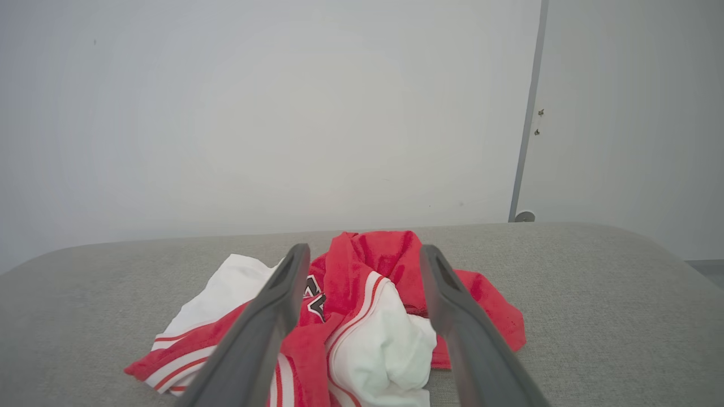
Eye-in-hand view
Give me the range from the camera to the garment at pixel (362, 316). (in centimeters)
20.6 cm
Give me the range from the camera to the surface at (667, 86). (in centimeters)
47.9 cm
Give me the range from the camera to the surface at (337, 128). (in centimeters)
52.5 cm
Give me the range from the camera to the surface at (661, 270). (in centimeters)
30.0 cm
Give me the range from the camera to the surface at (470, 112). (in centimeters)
49.7 cm
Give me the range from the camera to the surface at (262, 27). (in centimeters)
45.3 cm
